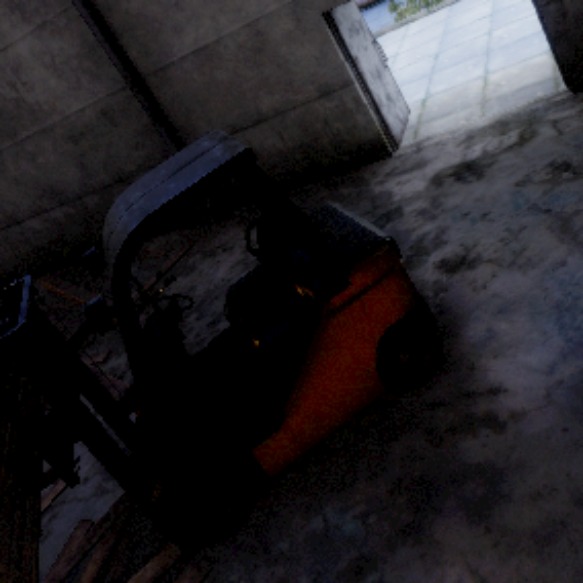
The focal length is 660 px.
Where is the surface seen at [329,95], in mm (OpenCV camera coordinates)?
(514, -2691, 8586)

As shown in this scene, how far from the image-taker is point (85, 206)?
36.8ft

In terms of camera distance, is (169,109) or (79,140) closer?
(169,109)

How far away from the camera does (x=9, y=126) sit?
1052cm

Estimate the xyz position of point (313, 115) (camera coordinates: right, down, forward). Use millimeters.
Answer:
(298, -2480, 8856)

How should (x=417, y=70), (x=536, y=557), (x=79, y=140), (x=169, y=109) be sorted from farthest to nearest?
(x=417, y=70)
(x=79, y=140)
(x=169, y=109)
(x=536, y=557)

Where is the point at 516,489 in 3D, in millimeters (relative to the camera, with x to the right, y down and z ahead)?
(1370, 1159, 4313)

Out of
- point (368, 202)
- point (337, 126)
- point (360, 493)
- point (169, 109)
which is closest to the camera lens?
point (360, 493)

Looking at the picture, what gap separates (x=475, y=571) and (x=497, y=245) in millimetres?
3094

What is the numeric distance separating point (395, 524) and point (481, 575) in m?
0.68

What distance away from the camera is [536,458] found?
440 centimetres

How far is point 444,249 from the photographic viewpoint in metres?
6.63

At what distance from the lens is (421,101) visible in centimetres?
1026

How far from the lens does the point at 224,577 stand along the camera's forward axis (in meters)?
4.97

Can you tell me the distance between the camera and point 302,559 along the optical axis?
4.75 m

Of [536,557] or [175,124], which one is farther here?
[175,124]

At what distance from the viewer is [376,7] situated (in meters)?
17.5

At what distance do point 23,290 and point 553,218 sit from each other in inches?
182

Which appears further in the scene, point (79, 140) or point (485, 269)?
point (79, 140)

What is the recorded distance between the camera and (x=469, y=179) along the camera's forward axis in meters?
7.43

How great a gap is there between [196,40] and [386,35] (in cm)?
734

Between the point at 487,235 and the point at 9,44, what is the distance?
25.0 feet

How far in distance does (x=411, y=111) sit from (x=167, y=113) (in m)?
3.83
